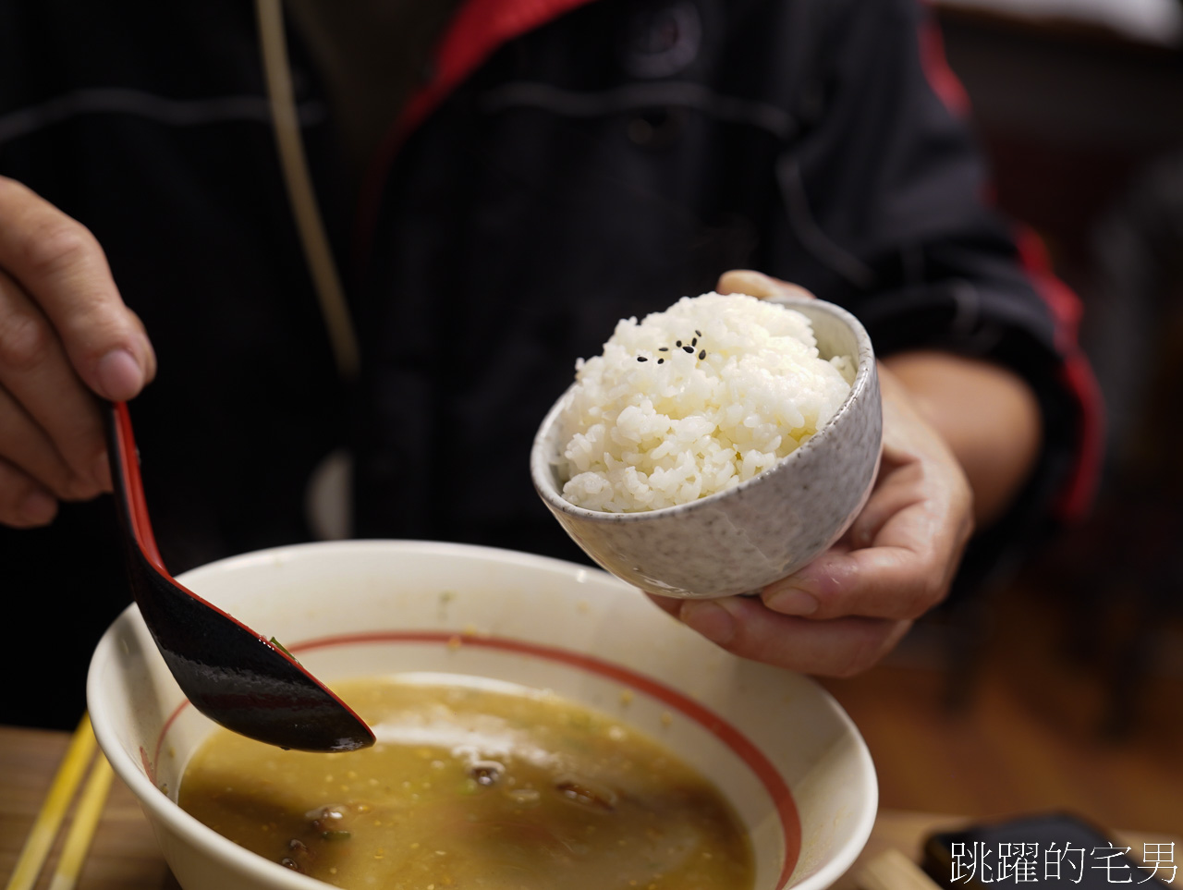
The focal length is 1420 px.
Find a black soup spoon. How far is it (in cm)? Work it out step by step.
Pixel: (218, 637)
Opposite edges: (104, 419), (308, 750)
Size in the image = sqrt((308 - 104)^2 + (750 - 419)^2) = 389 px
Actual size: about 12.5 cm
Depth = focal length * actual size / size in the image = 1420 * 12.5 / 389 = 45.6 cm
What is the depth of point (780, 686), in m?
0.508
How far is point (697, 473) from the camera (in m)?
0.447
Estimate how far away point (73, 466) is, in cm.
52.6
